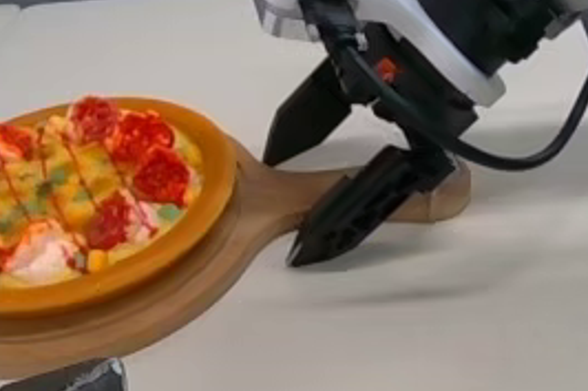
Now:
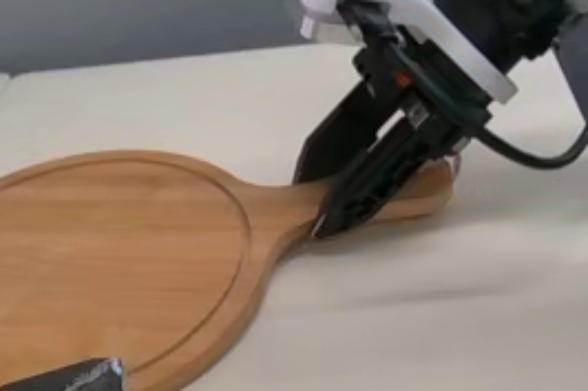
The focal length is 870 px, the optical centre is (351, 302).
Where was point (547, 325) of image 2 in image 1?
[551, 272]
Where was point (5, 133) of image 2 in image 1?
[11, 73]
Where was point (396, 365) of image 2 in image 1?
[399, 310]
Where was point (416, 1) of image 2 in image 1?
moved
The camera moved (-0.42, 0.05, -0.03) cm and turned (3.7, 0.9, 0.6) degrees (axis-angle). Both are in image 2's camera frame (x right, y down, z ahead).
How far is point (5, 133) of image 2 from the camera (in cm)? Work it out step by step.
Same point in image 1: (11, 73)
Lens distortion: small
Corrected for the turn = (11, 73) rotated by (-3.7, -0.9, -0.6) degrees = (-2, 135)
Shift in x = -2 - 5 = -7 px, too small to triangulate
Depth by eye ~ 60.5 cm
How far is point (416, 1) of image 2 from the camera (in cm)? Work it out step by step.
Same point in image 1: it moved, so can't triangulate
Depth by eye ~ 36.4 cm
